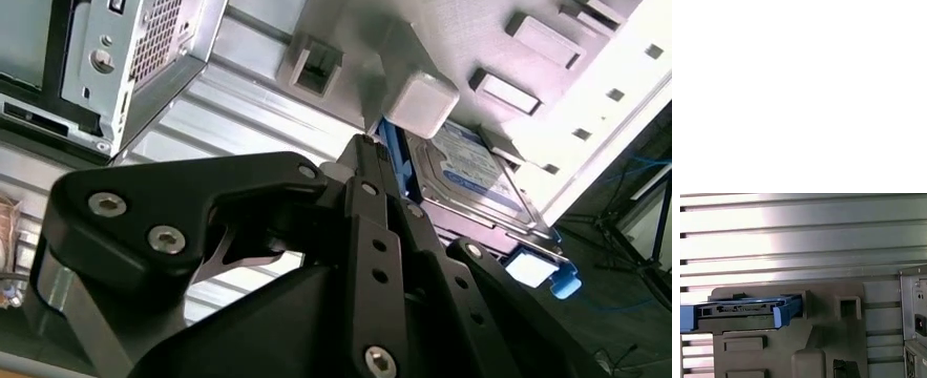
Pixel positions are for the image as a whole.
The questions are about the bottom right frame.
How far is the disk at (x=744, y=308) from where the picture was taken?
Approximately 21.2 centimetres.
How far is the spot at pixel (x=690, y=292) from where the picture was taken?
Approximately 38.0 centimetres.
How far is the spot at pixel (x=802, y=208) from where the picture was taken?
Approximately 35.8 centimetres.
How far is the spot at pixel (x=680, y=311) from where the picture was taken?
Approximately 21.1 centimetres.
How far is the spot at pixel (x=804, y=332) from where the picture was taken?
Approximately 35.4 centimetres.
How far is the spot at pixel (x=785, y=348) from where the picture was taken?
Approximately 35.7 centimetres.
